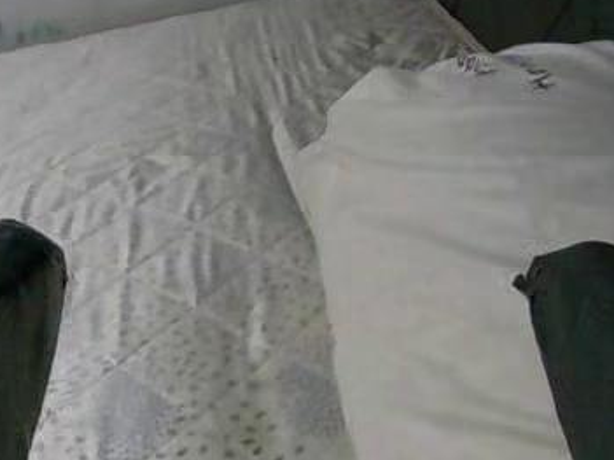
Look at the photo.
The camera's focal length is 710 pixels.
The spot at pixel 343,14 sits 1225 millimeters from the camera.
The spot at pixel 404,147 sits 577 millimeters from the camera.
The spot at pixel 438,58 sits 1044 millimeters from the camera.
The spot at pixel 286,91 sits 1030 millimeters from the camera.
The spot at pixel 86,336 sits 660 millimeters from the camera.
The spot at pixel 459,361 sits 404 millimeters from the camera.
